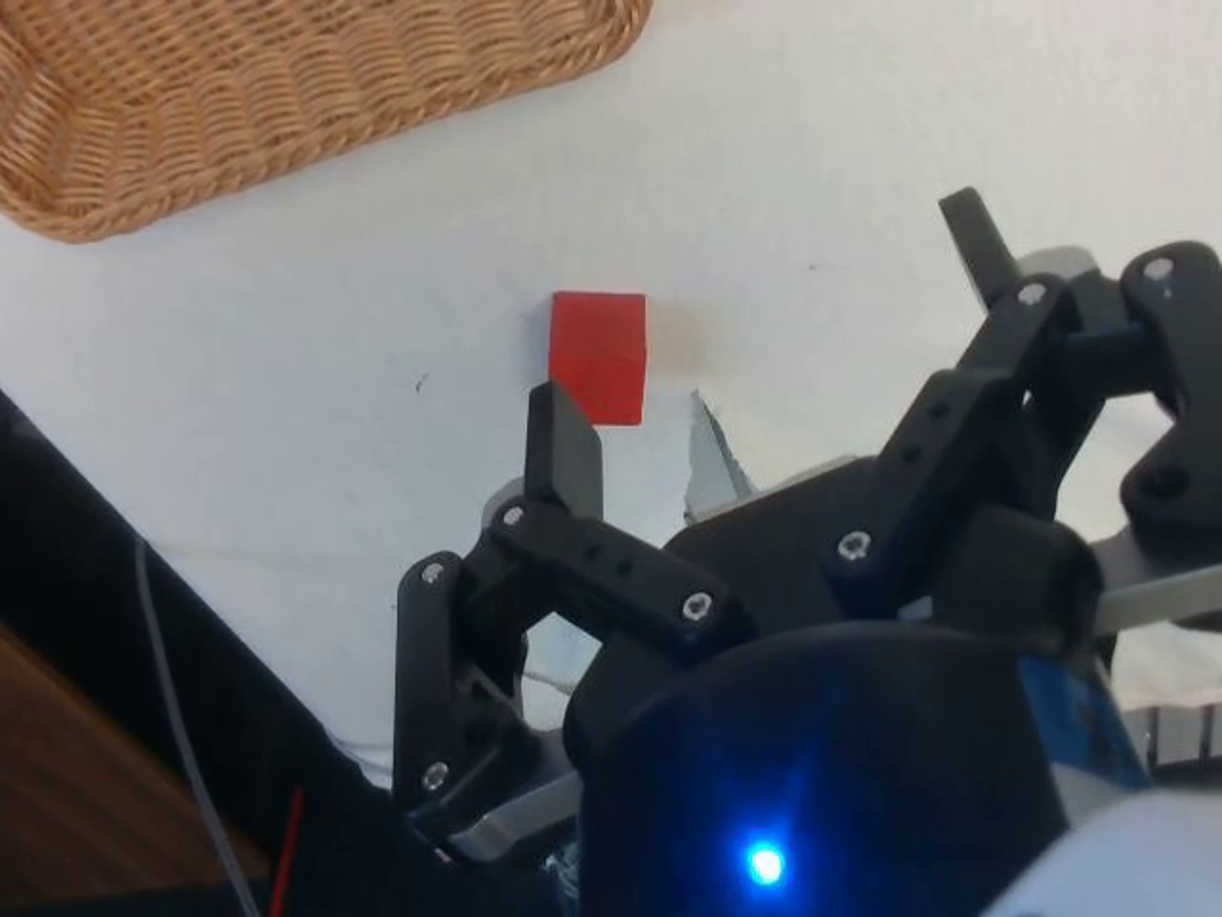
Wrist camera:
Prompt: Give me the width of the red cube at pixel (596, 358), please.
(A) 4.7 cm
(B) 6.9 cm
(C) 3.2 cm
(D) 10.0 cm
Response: (A) 4.7 cm

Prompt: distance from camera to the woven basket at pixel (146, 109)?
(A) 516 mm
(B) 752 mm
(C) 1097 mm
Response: (A) 516 mm

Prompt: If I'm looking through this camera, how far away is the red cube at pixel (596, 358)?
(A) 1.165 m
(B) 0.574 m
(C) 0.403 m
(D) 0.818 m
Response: (B) 0.574 m

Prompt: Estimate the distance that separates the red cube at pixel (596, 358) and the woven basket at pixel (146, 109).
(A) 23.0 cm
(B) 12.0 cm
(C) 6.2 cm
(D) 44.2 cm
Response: (A) 23.0 cm

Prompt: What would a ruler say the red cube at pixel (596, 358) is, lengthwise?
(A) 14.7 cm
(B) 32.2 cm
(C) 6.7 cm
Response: (C) 6.7 cm

